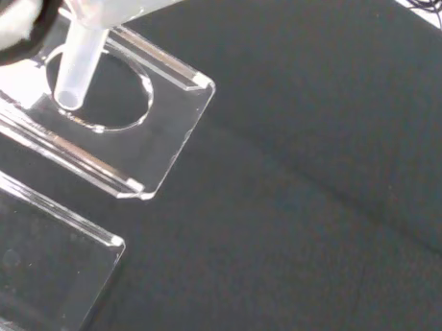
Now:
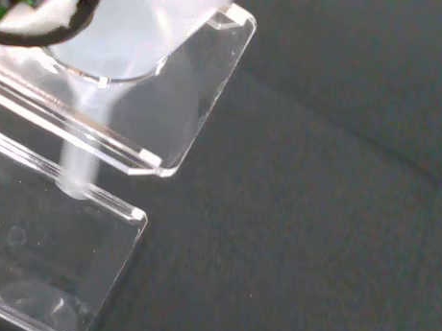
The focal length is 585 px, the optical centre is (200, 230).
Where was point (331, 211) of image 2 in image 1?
[284, 243]
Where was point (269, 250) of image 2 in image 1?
[231, 275]
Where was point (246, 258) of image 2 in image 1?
[210, 281]
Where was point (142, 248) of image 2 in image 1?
[120, 270]
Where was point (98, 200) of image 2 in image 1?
[83, 229]
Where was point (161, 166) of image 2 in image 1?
[143, 191]
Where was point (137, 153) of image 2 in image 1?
[125, 181]
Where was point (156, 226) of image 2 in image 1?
[132, 252]
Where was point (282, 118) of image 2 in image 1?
[243, 162]
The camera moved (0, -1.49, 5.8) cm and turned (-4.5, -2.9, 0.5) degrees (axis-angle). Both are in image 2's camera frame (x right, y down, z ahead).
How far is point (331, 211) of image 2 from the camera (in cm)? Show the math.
Same point in image 1: (284, 243)
Lens distortion: small
Corrected for the turn = (284, 243) rotated by (4.5, 2.9, -0.5) degrees = (315, 196)
Parallax in x = 315 − 331 = -16 px
Pixels from centre = 315 − 200 = 115 px
Depth = (focal length × move right − pixels from centre × move ahead) ÷ parallax = (585 × 0 − 115 × 5.8) ÷ (-16) = (0 − 667) ÷ (-16) = -667 ÷ (-16) = 41.7 cm
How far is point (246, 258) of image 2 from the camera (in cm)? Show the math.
Same point in image 1: (210, 281)
Lens distortion: small
Corrected for the turn = (210, 281) rotated by (4.5, 2.9, -0.5) degrees = (240, 235)
Parallax in y = 235 − 258 = -23 px
Pixels from centre = 235 − 230 = 5 px
Depth = (focal length × move down − pixels from centre × move ahead) ÷ parallax = (585 × (-1.49) − 5 × 5.8) ÷ (-23) = (-871.65 − 29) ÷ (-23) = -900.65 ÷ (-23) = 39.2 cm
